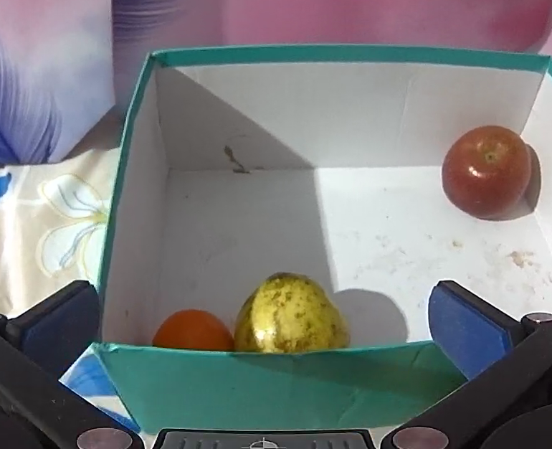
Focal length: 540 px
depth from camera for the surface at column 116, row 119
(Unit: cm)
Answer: The estimated depth of the surface at column 116, row 119 from the camera is 42.8 cm.
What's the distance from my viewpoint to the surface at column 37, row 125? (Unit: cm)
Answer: The surface at column 37, row 125 has a depth from the camera of 38.3 cm.
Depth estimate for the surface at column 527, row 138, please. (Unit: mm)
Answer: Relative to the camera, the surface at column 527, row 138 sits at a depth of 387 mm.
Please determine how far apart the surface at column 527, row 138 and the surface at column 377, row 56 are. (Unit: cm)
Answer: Taking depth into account, the surface at column 527, row 138 and the surface at column 377, row 56 are 14.8 cm apart.
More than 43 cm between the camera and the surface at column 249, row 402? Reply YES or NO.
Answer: NO
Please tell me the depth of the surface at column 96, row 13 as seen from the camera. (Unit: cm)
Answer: Looking through the camera, the surface at column 96, row 13 is about 34.2 cm away.
